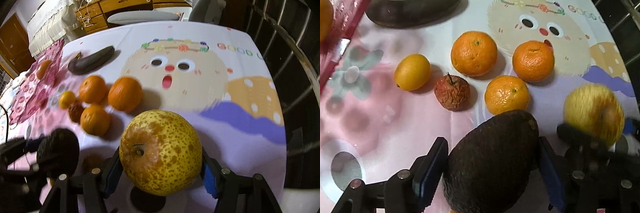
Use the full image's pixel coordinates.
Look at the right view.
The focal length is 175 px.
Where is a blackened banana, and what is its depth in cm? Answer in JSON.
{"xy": [414, 9], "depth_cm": 16.8}
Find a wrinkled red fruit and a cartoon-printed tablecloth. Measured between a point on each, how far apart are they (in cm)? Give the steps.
Wrinkled red fruit: pixel (452, 92), depth ≈ 14.4 cm
Cartoon-printed tablecloth: pixel (382, 120), depth ≈ 14.4 cm
Offset in the image plane ≈ 7.6 cm
Depth offset = 14.4 - 14.4 = 0.0 cm
Distance = √(offset in the image plane² + depth offset²) = √(7.6² + 0.0²) = 7.6 cm
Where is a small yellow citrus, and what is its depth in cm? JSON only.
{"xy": [412, 72], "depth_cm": 14.1}
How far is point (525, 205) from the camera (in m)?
0.146
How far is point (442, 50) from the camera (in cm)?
18.5
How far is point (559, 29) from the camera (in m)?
0.247
